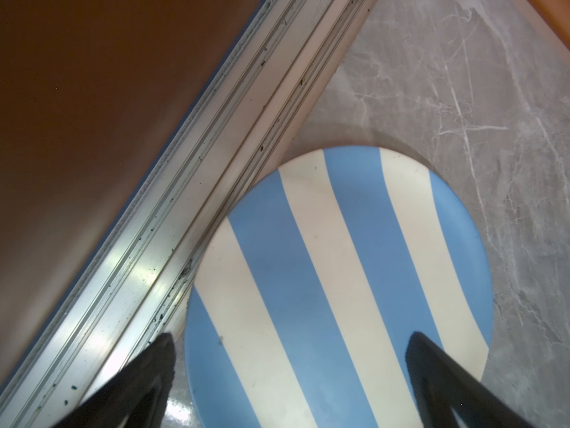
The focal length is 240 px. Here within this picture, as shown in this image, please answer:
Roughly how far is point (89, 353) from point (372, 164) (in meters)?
0.185

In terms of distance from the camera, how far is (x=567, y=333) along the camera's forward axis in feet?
0.639

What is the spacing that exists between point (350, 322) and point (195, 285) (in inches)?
3.75

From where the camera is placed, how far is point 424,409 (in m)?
0.086

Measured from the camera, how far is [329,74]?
0.499 feet

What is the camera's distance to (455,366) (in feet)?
0.249

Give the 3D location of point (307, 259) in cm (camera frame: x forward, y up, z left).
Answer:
(14.3, -2.5, -1.4)

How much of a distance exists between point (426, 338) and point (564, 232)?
213 millimetres

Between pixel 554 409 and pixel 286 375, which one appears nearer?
pixel 286 375

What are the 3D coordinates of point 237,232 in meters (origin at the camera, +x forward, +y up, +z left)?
(0.133, -0.009, 0.026)

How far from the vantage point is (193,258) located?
5.52 inches

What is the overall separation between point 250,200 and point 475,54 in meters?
0.197

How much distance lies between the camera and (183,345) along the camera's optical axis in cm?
13.9

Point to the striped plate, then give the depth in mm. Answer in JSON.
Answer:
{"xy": [328, 277], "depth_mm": 146}

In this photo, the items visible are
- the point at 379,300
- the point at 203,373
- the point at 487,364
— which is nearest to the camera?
the point at 203,373

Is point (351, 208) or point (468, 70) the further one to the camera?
point (468, 70)

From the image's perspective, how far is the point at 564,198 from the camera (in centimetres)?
19.2

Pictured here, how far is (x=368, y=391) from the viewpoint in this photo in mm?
153

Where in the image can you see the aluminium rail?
[136, 259]
